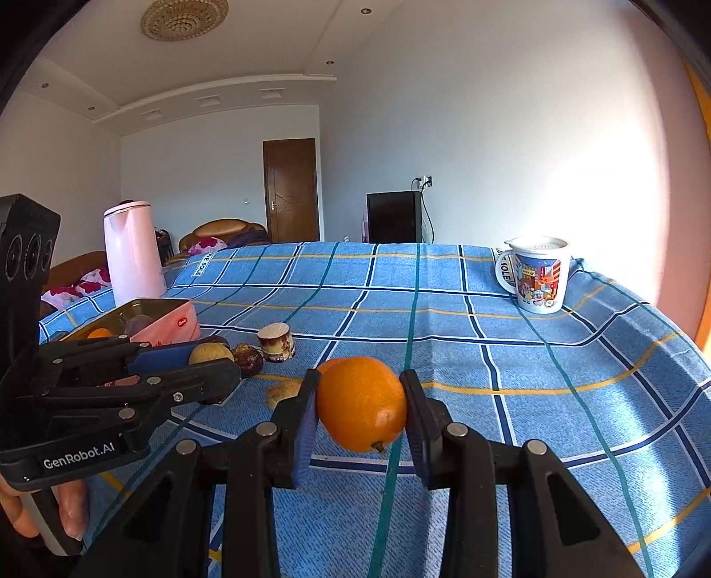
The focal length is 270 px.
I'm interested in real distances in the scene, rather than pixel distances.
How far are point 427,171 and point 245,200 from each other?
3.274 m

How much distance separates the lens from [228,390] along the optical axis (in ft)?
0.412

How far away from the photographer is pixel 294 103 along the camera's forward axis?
3.508 meters

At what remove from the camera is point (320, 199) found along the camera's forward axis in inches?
171.75

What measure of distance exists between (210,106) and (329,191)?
8.152 feet

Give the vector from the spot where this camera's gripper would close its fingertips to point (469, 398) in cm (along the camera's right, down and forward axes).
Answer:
(8.4, 3.4, 6.0)

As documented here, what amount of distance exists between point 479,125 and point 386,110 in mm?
1151

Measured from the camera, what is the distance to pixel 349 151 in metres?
2.869

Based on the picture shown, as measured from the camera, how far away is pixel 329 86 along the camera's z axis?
3054 millimetres

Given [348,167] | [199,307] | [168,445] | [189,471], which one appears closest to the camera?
[189,471]

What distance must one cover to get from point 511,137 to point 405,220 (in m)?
0.894

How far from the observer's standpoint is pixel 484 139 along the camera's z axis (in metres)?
1.110

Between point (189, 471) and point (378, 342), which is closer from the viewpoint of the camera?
point (189, 471)

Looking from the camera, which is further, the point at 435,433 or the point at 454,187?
the point at 454,187

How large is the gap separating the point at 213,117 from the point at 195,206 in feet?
5.027

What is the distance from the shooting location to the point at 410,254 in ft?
1.542

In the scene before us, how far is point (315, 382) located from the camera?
0.107 m

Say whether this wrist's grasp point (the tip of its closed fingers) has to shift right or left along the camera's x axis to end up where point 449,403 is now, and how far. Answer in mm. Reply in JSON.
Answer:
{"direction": "right", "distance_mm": 65}

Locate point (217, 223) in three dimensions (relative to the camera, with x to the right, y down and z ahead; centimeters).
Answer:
(-207.9, -121.6, 352.3)

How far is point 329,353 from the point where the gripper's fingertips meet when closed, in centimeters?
13.7

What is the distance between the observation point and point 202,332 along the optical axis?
0.314m

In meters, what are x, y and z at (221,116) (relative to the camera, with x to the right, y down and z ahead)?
(-2.201, -3.037, 3.181)

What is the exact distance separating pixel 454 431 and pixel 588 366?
23.5 cm

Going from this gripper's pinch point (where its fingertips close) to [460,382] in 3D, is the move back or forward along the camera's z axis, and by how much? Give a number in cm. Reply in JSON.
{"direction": "forward", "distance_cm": 7.7}

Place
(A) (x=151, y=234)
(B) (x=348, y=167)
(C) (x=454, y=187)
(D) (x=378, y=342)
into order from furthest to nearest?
(B) (x=348, y=167), (C) (x=454, y=187), (A) (x=151, y=234), (D) (x=378, y=342)

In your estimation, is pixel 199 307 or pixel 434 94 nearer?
pixel 199 307

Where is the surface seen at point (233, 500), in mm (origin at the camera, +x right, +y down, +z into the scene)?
(-30, 47, 49)
